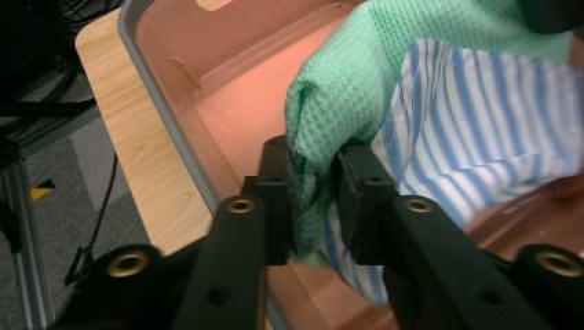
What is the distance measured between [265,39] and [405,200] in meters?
0.236

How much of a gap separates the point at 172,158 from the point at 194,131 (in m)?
0.062

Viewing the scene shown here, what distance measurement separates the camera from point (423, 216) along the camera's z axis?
2.71 inches

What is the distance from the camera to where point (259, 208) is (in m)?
0.074

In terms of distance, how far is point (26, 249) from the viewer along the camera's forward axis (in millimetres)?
986

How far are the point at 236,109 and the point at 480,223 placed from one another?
0.195m

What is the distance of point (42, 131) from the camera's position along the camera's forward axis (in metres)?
1.159

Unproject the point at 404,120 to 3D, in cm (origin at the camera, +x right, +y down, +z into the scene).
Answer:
(3.9, -1.6, 10.4)

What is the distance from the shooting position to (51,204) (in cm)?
104.1

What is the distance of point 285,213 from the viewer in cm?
8.3

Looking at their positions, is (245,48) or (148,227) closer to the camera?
(148,227)

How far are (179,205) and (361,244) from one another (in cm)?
17.7

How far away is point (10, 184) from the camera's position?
107.4 centimetres

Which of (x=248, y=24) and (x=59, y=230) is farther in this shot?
(x=59, y=230)

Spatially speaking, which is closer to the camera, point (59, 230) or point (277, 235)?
point (277, 235)

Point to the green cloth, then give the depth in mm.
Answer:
(345,90), 90 mm

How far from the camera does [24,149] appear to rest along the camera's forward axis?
113.7 cm

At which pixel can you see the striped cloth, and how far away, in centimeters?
(482,131), 10.9 centimeters

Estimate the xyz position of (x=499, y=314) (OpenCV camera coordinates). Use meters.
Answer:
(0.031, 0.023, 0.045)
